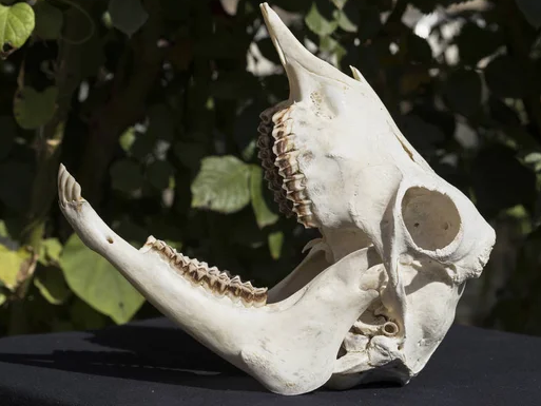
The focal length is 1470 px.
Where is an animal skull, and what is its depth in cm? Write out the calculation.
Location: (346, 269)
Edges: (150, 301), (466, 199)
Size in pixels = √((466 − 150)² + (301 − 199)²) = 332 px
True size ≈ 19.1 cm
Distance from the camera = focal length × true size / size in pixels = 1470 × 19.1 / 332 = 84.6 cm
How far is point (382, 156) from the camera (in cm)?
85.1
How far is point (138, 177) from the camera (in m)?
1.183
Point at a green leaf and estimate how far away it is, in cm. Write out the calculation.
Location: (98, 282)
Edges: (64, 248), (134, 314)
Size in pixels = √((134 − 64)² + (314 − 248)²) = 96 px
True size ≈ 7.3 cm
Distance from the camera = focal length × true size / size in pixels = 1470 × 7.3 / 96 = 111.8 cm
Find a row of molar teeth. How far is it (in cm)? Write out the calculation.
Location: (210, 276)
Edges: (146, 243), (265, 304)
Size in pixels = √((265 − 146)² + (304 − 243)²) = 134 px
True size ≈ 7.7 cm
Distance from the camera = focal length × true size / size in pixels = 1470 × 7.7 / 134 = 84.5 cm
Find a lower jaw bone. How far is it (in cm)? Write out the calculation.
Location: (232, 324)
Edges: (61, 207), (340, 340)
Size in pixels = √((340 − 61)² + (340 − 207)²) = 309 px
True size ≈ 17.5 cm
Distance from the camera = focal length × true size / size in pixels = 1470 × 17.5 / 309 = 83.3 cm
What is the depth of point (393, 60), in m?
1.236
